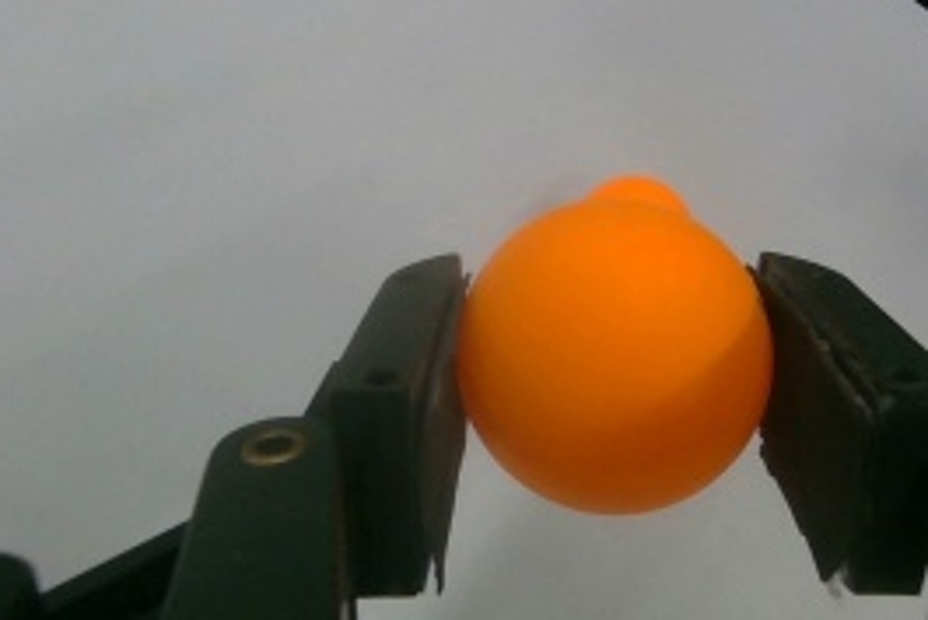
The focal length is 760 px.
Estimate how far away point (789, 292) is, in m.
0.080
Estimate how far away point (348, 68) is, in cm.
27.6
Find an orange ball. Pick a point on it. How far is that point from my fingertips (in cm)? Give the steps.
Where the fingertips would meet: at (605, 313), depth: about 11.2 cm
Orange ball: at (614, 341), depth: about 7.3 cm
Forward = object depth - fingertip depth = 7.3 - 11.2 = -3.9 cm
Right of the fingertips: about -0.3 cm
Down from the fingertips: about 0.0 cm
Distance = sqrt(forward^2 + right^2 + down^2) = sqrt((-3.9)^2 + (-0.3)^2 + 0.0^2) = 3.9 cm
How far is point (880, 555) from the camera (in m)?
0.068
